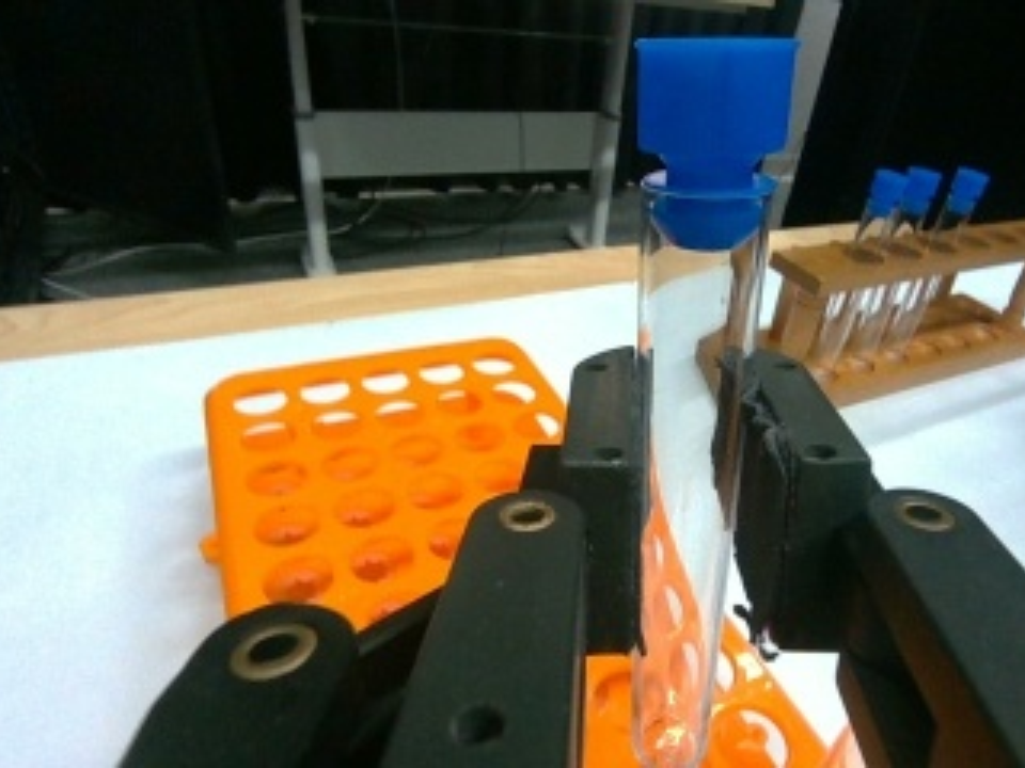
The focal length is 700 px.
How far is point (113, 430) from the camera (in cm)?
29.8
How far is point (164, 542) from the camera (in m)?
0.25
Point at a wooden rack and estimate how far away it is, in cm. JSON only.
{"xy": [968, 337], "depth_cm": 45.2}
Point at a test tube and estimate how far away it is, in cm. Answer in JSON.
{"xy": [706, 200], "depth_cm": 6.5}
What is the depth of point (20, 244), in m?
1.43
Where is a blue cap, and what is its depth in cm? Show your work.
Location: (715, 81)
Endpoints: (715, 40), (715, 248)
Apparent size = 248 - 40 = 208 px
Physical size: about 1.8 cm
Distance from the camera = focal length * physical size / apparent size = 700 * 1.8 / 208 = 6.1 cm
